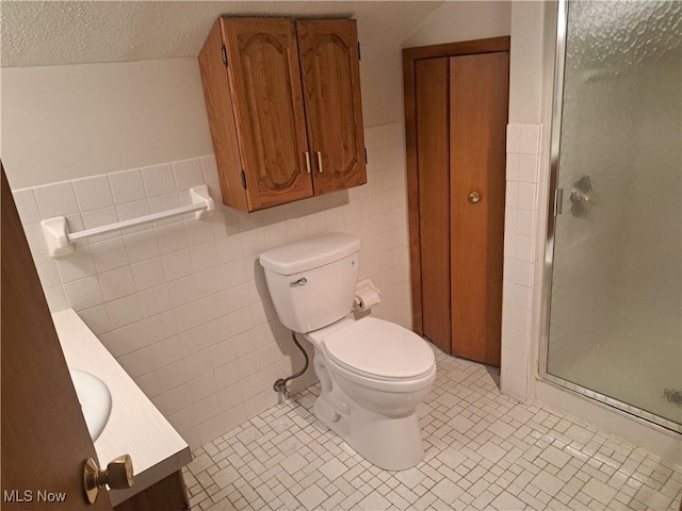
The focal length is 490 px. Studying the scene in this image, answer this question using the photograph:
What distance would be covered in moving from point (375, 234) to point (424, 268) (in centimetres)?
36

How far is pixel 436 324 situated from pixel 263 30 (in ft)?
5.72

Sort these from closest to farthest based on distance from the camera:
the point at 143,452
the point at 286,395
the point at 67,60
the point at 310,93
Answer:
the point at 143,452 < the point at 67,60 < the point at 310,93 < the point at 286,395

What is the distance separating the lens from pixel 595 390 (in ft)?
6.73

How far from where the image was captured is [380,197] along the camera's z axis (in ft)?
8.23

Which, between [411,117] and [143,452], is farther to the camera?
[411,117]

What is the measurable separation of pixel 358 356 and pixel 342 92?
41.3 inches

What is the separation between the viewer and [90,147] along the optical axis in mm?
1641

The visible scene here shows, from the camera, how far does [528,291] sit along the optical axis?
6.86 feet

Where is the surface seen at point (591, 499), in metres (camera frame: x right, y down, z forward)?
(0.88, 0.86, 1.73)

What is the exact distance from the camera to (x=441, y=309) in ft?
8.74

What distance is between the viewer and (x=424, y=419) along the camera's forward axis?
2197 millimetres

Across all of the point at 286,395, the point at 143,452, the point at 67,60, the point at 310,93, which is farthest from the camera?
the point at 286,395

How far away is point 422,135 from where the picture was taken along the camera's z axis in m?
2.43

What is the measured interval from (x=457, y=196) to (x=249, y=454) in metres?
1.50

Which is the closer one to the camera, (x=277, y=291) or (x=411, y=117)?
(x=277, y=291)

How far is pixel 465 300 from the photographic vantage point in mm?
2527

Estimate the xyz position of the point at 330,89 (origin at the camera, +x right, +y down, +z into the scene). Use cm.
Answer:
(-4, -65, 194)

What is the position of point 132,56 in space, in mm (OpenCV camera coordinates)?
(-694, -662, 1642)

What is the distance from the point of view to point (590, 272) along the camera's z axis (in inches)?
76.5

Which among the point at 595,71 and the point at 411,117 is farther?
the point at 411,117

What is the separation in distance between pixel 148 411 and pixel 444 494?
47.1 inches

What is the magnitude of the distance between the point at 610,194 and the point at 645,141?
22cm
